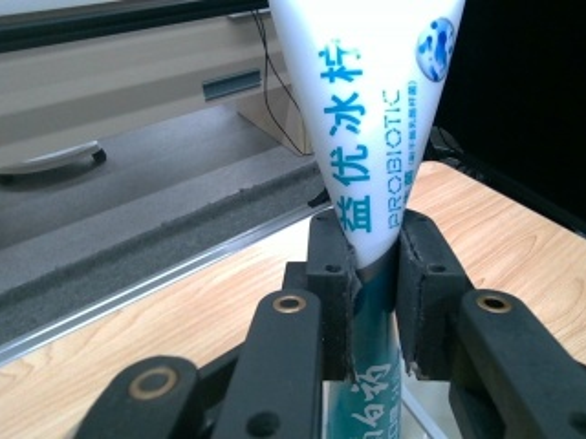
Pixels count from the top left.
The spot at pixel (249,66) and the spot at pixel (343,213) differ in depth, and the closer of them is the spot at pixel (343,213).
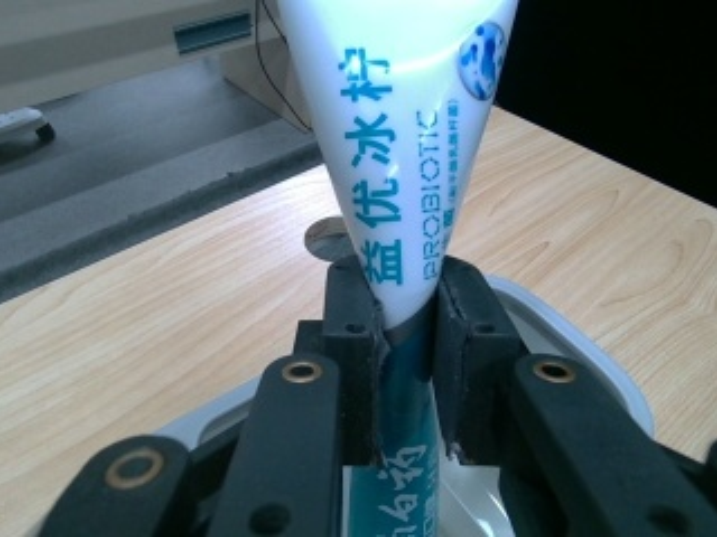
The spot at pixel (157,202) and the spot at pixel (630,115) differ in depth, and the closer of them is the spot at pixel (630,115).
